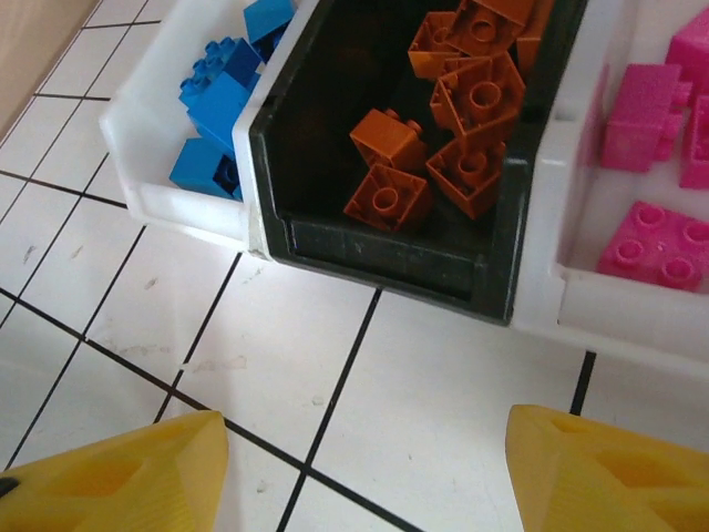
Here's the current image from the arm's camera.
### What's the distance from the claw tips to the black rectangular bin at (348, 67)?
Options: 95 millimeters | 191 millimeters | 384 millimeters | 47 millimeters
191 millimeters

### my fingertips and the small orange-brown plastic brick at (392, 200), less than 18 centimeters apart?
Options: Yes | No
Yes

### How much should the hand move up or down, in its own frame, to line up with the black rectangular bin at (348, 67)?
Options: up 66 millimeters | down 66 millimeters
up 66 millimeters

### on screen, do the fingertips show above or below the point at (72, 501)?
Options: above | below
above

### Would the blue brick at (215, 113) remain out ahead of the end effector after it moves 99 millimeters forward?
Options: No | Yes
Yes

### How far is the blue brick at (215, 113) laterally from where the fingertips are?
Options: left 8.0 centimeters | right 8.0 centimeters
left 8.0 centimeters

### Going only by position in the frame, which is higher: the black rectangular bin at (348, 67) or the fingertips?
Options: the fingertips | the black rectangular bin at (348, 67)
the black rectangular bin at (348, 67)

